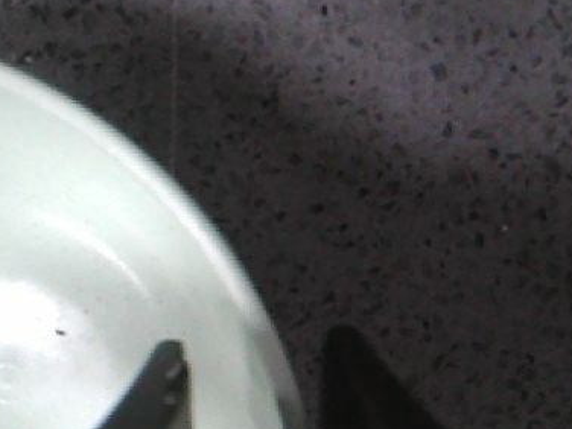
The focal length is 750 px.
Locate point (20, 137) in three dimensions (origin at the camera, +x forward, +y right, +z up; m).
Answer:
(0.121, -0.044, 0.013)

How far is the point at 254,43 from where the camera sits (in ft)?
0.485

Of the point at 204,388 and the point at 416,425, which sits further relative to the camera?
the point at 204,388

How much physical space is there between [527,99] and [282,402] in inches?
3.34

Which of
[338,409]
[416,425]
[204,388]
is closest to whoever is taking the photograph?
[416,425]

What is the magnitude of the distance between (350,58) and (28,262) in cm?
7.7

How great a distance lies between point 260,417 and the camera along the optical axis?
0.105 meters

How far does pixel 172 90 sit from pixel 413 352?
0.234ft

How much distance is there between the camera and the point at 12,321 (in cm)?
15.5

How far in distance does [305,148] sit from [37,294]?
6.3cm

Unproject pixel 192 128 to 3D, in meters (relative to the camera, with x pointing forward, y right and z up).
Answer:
(0.150, -0.019, 0.017)

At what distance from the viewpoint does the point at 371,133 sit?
149 mm

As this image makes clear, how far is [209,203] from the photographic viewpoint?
0.498 ft

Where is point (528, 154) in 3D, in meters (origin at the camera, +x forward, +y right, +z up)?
(0.147, 0.047, 0.012)

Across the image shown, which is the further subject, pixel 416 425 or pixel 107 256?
pixel 107 256

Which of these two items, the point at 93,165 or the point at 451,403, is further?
the point at 451,403

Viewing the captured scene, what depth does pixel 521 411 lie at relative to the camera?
153mm

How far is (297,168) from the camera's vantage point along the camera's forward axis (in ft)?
0.493

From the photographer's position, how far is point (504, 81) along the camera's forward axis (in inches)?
5.76

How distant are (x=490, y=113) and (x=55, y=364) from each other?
0.333 ft

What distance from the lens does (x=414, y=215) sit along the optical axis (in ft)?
0.492

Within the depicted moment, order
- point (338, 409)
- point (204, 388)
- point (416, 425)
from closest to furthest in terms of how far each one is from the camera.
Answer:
point (416, 425) < point (338, 409) < point (204, 388)

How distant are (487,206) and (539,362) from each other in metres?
0.033
